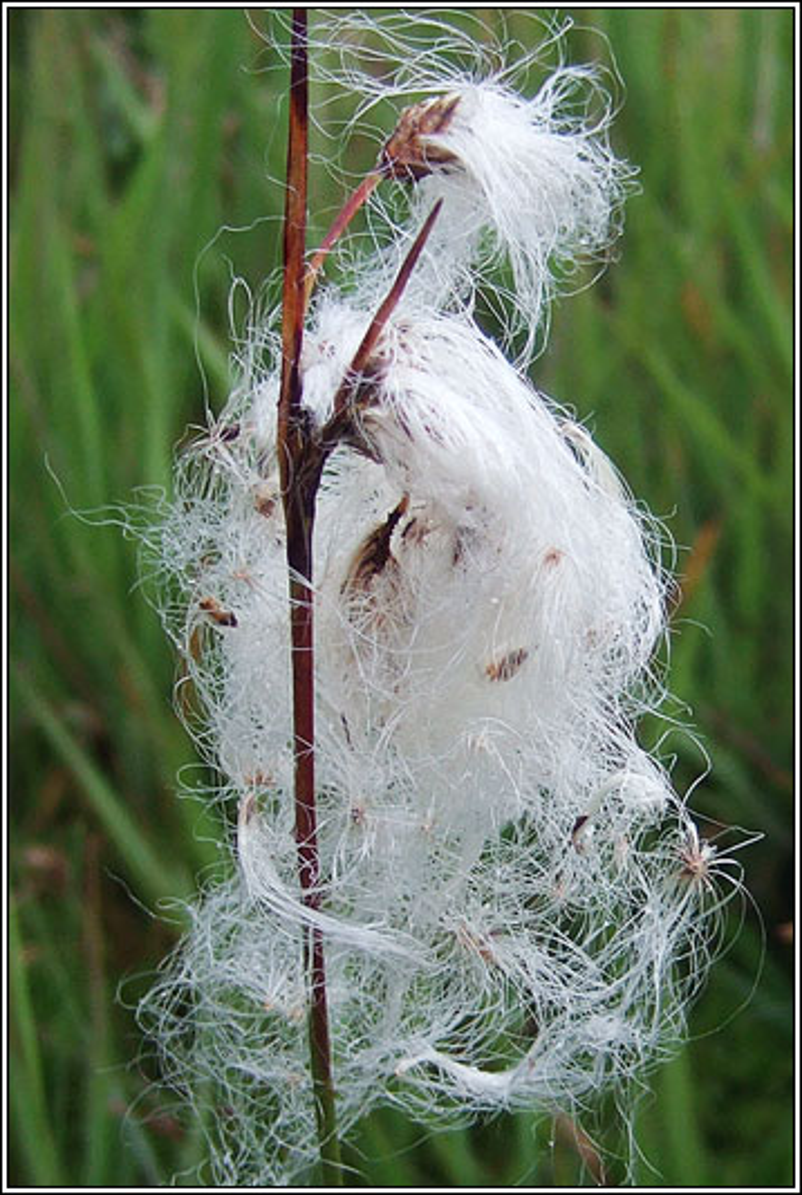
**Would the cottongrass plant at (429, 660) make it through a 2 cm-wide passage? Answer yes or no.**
No.

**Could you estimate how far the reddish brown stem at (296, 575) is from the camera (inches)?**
5.3 in.

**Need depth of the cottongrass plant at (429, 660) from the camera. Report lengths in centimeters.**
14.8 cm.

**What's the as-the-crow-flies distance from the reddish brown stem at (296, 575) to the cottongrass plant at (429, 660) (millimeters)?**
17 mm.

